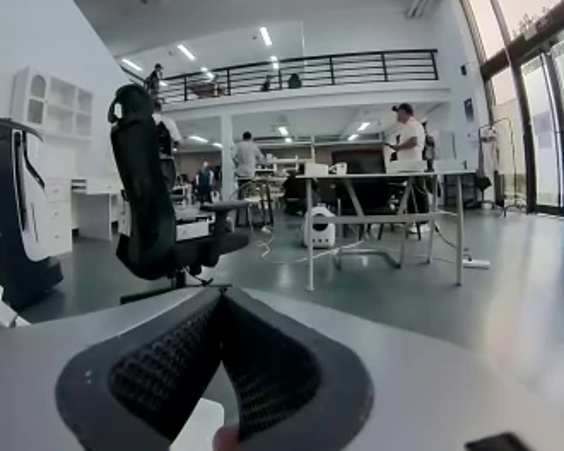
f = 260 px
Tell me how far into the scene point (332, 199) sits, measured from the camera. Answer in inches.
87.8in
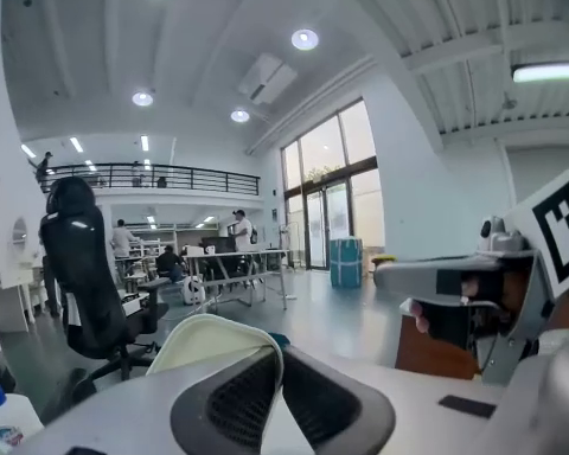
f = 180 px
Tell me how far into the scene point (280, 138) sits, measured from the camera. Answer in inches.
242.1in
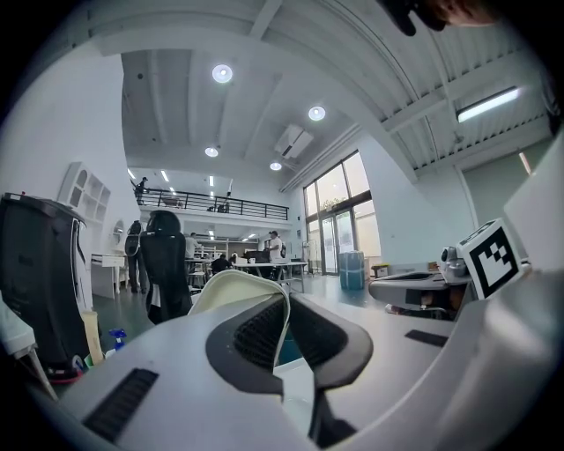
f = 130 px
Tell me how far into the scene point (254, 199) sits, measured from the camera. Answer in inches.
274.6in
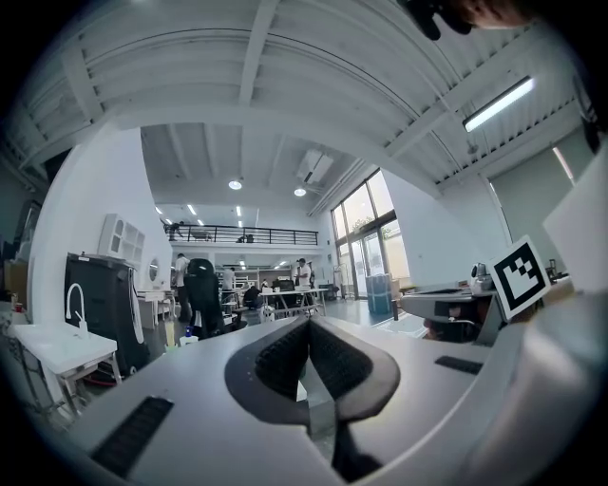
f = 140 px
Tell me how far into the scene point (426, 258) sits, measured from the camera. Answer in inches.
109.4in
